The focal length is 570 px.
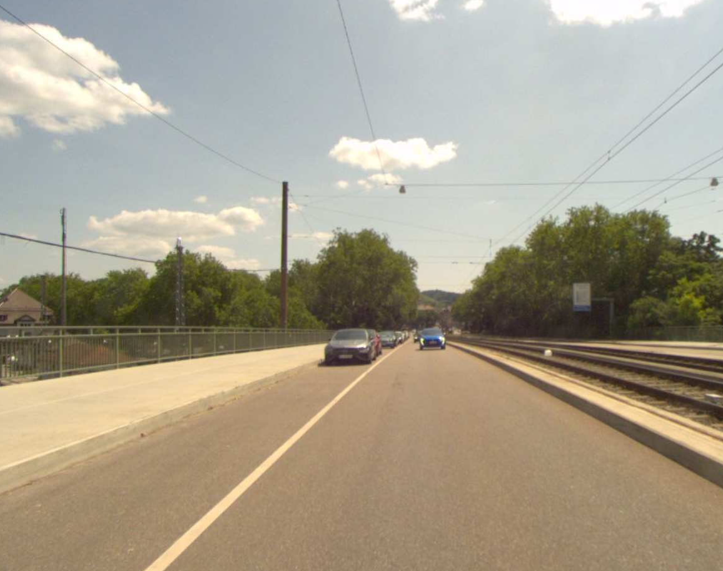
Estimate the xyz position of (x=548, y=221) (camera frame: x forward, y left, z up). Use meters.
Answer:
(66.81, -22.87, 7.67)

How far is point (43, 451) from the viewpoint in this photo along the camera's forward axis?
279 inches

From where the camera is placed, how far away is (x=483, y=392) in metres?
13.1

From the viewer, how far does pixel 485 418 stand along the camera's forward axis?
379 inches

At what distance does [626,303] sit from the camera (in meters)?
62.4

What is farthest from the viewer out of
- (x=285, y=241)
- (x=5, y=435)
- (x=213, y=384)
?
(x=285, y=241)

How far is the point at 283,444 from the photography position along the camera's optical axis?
7.98 m

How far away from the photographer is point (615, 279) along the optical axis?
2352 inches

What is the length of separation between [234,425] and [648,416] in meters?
6.69

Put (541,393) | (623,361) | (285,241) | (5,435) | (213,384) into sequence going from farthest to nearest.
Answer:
(285,241) → (623,361) → (213,384) → (541,393) → (5,435)

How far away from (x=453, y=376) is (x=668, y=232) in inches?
2084

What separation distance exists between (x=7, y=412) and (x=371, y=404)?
619cm

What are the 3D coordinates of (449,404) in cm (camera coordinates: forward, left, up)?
(1141, -186, -244)

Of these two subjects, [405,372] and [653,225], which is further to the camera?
[653,225]

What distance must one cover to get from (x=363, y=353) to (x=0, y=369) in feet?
40.1

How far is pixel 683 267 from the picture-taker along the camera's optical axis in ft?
173

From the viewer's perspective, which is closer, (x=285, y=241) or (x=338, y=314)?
(x=285, y=241)

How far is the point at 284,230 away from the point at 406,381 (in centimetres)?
2589

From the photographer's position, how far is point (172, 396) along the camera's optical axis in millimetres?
12020

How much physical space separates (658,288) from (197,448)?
6203cm

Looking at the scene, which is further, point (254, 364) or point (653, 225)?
point (653, 225)

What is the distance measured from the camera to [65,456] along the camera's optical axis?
683cm

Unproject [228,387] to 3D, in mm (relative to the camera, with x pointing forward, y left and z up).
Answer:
(13465, 2971, -2384)
